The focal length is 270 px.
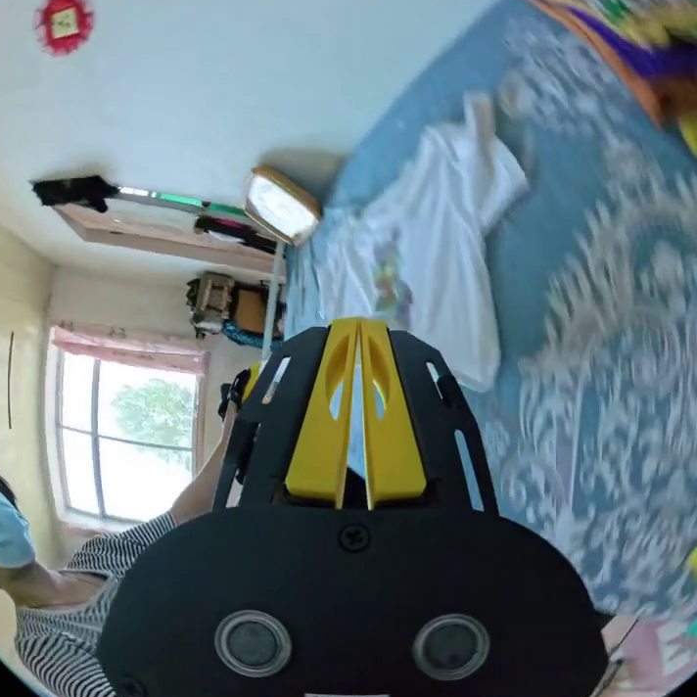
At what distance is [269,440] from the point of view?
0.230ft

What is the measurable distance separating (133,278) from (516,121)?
4031mm

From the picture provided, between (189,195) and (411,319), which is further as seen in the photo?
(189,195)

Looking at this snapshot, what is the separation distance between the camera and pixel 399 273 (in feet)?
1.911

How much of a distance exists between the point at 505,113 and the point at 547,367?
0.424 metres

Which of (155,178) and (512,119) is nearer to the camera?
(512,119)

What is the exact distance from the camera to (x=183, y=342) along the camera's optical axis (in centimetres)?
328.8

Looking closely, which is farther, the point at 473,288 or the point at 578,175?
the point at 473,288

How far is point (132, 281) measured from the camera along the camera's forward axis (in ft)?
9.642

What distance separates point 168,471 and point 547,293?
478.6 centimetres

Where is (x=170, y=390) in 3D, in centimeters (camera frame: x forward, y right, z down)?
(340.0, -250.7, 62.5)

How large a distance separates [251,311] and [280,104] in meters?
2.496

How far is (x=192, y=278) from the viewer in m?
2.892

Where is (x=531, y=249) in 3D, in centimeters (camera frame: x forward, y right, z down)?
(30.1, 24.5, -12.9)

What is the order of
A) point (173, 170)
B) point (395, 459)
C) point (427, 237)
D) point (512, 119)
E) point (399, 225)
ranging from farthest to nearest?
point (173, 170) → point (399, 225) → point (427, 237) → point (512, 119) → point (395, 459)

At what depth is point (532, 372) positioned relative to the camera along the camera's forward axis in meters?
0.298

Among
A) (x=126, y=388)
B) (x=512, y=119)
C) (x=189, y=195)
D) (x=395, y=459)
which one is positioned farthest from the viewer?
(x=126, y=388)

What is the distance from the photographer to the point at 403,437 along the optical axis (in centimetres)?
7.2

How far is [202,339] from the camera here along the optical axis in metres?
3.266

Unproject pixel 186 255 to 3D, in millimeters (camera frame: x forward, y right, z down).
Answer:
(2296, -1586, -867)

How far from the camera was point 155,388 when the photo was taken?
10.835ft

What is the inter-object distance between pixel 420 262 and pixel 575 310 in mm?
323

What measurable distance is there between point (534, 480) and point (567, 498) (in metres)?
0.051
